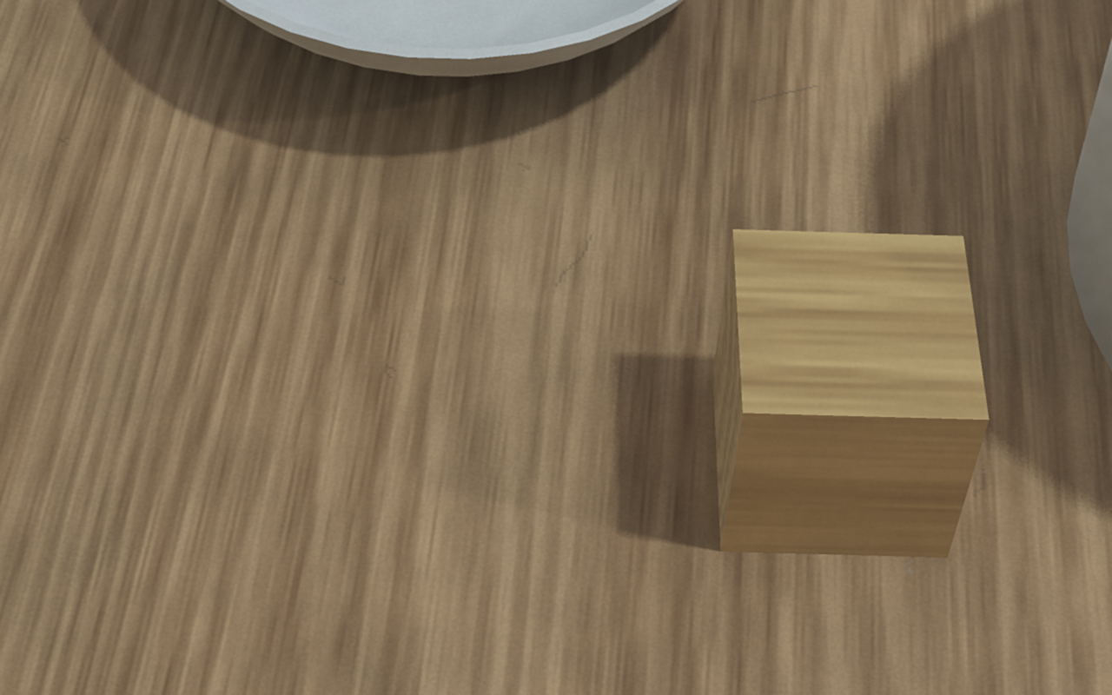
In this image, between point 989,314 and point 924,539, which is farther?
point 989,314

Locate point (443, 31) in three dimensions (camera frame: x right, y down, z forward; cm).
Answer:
(-2.6, -7.3, 52.1)

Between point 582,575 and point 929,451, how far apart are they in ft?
0.23

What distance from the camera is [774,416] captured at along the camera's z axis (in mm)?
403

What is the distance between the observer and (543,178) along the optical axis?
498mm

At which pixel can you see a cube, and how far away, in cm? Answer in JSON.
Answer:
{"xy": [846, 393], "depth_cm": 40.6}

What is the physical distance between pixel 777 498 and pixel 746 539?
0.049 ft

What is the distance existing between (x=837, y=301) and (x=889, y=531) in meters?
0.05

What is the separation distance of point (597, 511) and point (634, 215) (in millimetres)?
80

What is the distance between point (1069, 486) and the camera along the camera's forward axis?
44.9 cm

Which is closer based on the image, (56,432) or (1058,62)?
(56,432)

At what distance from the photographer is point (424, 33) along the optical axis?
1.706 ft

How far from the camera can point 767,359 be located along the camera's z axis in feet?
1.35

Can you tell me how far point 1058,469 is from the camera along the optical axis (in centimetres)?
45.2

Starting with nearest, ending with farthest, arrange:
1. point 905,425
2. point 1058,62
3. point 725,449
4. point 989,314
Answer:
point 905,425 → point 725,449 → point 989,314 → point 1058,62

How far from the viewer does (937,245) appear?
42.9 centimetres

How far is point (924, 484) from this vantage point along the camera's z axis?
418 millimetres

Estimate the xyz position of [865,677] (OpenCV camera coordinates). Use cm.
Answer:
(5.8, 6.2, 42.0)
